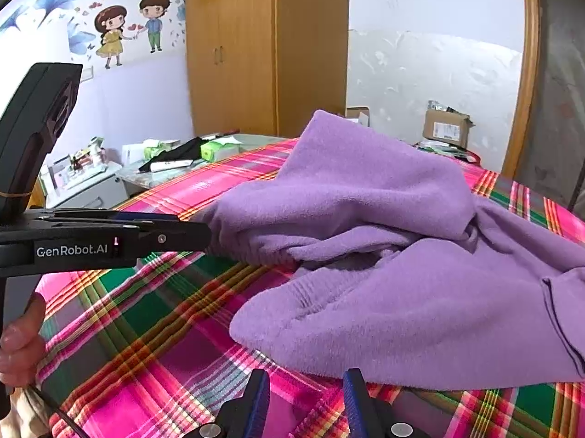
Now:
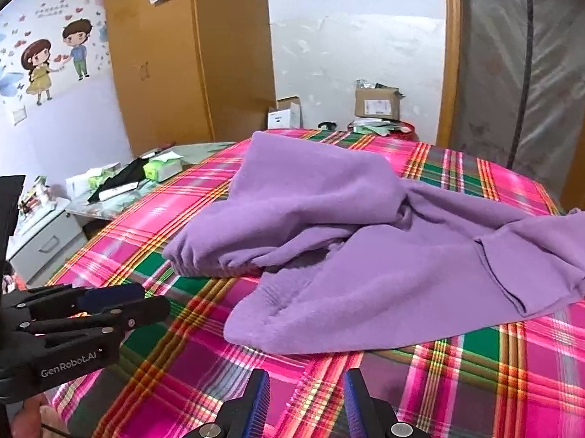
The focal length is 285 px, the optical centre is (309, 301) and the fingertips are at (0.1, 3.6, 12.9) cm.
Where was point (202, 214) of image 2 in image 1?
[244, 188]
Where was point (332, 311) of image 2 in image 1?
[375, 329]
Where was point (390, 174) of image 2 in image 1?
[463, 186]
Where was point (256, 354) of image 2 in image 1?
[268, 362]
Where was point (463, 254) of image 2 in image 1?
[530, 293]
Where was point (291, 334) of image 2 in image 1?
[317, 347]
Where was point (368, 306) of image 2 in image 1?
[420, 332]
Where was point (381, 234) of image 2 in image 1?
[444, 251]
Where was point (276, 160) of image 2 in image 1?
[338, 144]
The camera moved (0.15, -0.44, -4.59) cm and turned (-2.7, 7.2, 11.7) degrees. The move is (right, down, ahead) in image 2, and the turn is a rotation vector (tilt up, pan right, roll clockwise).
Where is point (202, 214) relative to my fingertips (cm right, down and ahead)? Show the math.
Same point in image 1: (244, 188)
Lens distortion: noticeable, but triangulation still works here
Without the rotation = (244, 188) rotated by (2.7, -7.2, -11.7) degrees = (179, 187)
Disparity in y = 187 - 214 = -27 px
Pixels from centre = 187 - 301 = -114 px
Depth = (focal length · move down - pixels from centre · move ahead) / disparity = (285 · (-0.44) - (-114) · (-4.59)) / (-27) = (-125.4 - 523.26) / (-27) = -648.66 / (-27) = 24.0 cm
Right of the camera ≈ -9.8 cm
Down from the camera ≈ -8.0 cm
From the fingertips = (right, down, depth) - fingertips = (-9.8, -8.0, 24.0) - (0.1, 3.6, 12.9) = (-9.9, -11.6, 11.1) cm
Between the fingers? no
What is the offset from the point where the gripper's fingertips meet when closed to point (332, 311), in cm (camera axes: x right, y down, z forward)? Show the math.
Same point in image 1: (375, 329)
Lens distortion: small
Without the rotation = (375, 329) rotated by (2.7, -7.2, -11.7) degrees = (341, 305)
Disparity in x = 341 - 332 = 9 px, too small to triangulate
Depth by eye ≈ 20.1 cm
Right of the camera = (x - centre x) · depth / focal length = (332 - 309) · 20.1 / 285 = 1.6 cm
Down from the camera = (y - centre y) · depth / focal length = (311 - 301) · 20.1 / 285 = 0.7 cm
From the fingertips = (right, down, depth) - fingertips = (1.6, 0.7, 20.1) - (0.1, 3.6, 12.9) = (1.5, -2.9, 7.2) cm
Between the fingers? no
